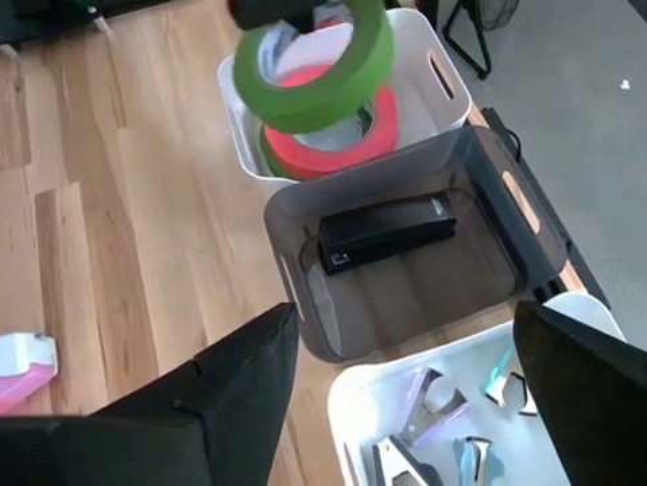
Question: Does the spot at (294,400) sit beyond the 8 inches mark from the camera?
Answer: yes

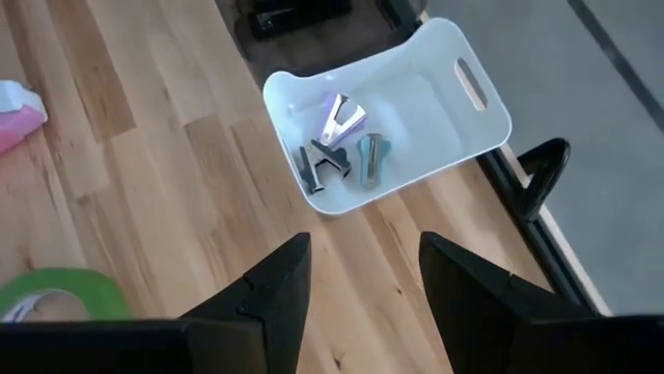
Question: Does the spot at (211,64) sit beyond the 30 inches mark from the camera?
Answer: no

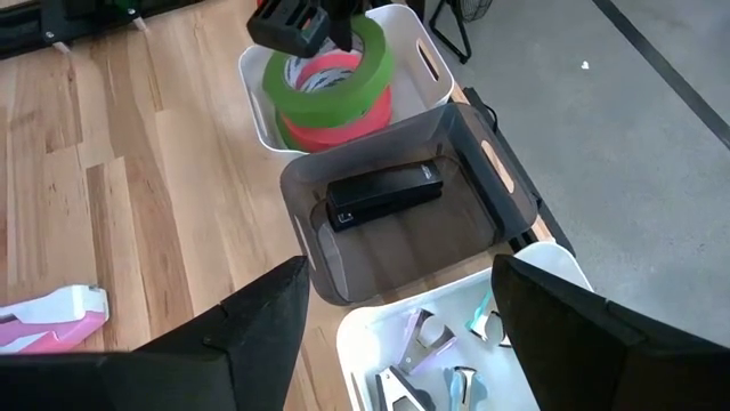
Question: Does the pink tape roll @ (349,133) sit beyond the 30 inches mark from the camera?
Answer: no

